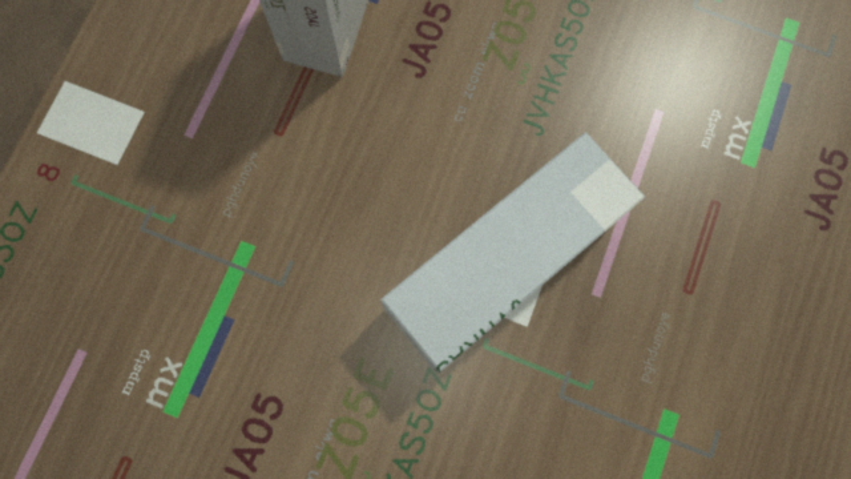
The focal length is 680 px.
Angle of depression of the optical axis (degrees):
78
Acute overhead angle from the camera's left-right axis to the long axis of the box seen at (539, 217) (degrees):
40
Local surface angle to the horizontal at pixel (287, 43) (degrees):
90
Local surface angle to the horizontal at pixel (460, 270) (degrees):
0
